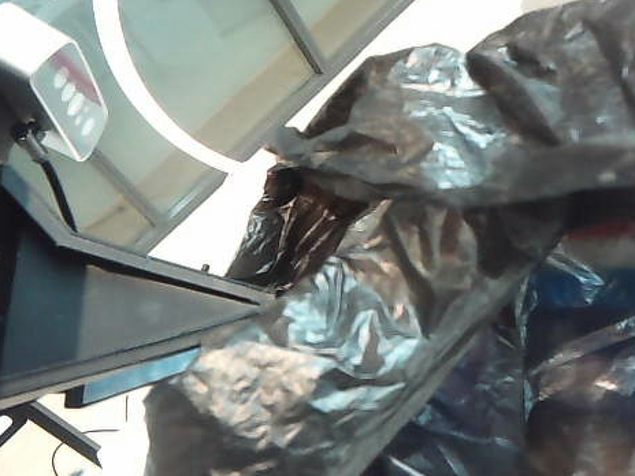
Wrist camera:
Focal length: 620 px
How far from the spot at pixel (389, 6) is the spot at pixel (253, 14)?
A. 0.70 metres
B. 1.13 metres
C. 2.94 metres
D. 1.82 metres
A.
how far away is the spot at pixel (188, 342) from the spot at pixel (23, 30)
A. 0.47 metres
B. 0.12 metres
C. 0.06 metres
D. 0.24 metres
B.
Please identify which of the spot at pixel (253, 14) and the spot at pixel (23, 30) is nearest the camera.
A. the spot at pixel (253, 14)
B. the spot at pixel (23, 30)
B.
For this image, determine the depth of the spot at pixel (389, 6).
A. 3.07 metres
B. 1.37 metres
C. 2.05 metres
A.
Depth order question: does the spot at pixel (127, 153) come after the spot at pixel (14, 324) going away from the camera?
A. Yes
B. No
A.
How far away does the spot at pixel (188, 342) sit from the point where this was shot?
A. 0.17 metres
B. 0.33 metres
A.
